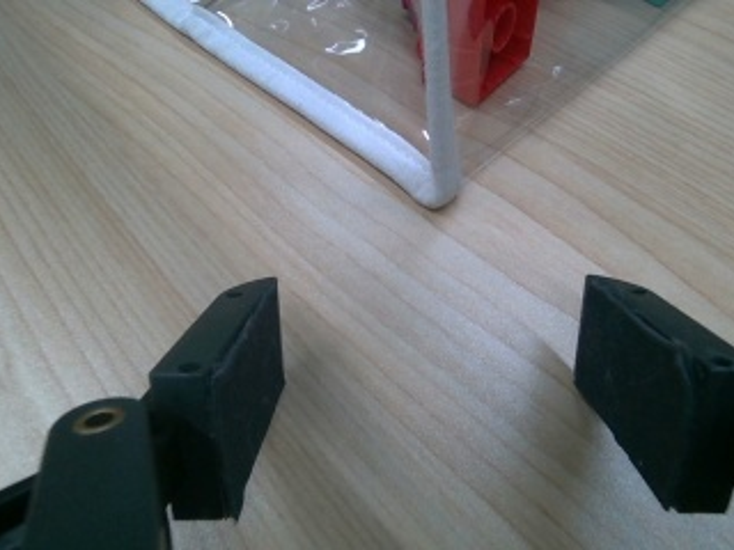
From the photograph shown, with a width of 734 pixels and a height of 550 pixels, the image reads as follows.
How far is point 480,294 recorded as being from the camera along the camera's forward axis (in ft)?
0.379

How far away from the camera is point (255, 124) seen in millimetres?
146

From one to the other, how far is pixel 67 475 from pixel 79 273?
0.266 ft

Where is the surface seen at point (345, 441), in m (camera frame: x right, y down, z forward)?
(-0.004, 0.033, 0.099)

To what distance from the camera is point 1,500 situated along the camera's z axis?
56 millimetres

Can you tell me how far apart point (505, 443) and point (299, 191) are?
0.080 meters

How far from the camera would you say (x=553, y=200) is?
130 millimetres

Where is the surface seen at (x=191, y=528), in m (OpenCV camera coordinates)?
(-0.028, 0.041, 0.081)

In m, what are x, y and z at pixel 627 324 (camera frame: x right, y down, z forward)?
(0.040, 0.008, 0.074)

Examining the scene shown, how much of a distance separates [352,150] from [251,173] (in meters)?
0.028

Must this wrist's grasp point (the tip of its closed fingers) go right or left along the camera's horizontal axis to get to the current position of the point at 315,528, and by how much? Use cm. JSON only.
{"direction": "left", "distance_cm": 2.3}

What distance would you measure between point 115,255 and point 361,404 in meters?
0.070

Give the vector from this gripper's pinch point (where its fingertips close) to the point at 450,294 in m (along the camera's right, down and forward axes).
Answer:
(0.006, -0.002, 0.004)

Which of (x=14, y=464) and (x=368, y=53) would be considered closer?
(x=14, y=464)

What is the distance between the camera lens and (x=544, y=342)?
0.358 feet

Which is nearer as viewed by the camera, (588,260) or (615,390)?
(615,390)

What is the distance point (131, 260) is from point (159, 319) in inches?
0.74

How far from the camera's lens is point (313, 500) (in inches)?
3.70

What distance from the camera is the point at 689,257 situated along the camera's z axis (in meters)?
0.120

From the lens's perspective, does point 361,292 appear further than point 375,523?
Yes

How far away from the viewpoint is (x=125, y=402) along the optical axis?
62 millimetres

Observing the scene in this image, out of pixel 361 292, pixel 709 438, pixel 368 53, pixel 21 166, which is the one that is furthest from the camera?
pixel 368 53

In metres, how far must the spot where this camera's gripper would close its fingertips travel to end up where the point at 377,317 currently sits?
0.012

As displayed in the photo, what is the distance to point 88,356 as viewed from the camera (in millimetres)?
110

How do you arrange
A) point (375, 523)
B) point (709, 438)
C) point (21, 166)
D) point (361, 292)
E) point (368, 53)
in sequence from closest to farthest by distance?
point (709, 438)
point (375, 523)
point (361, 292)
point (21, 166)
point (368, 53)

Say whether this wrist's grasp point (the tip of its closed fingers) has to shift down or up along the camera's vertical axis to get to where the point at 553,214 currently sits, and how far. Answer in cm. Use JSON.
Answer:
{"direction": "up", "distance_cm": 2.2}

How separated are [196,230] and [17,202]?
0.048 m
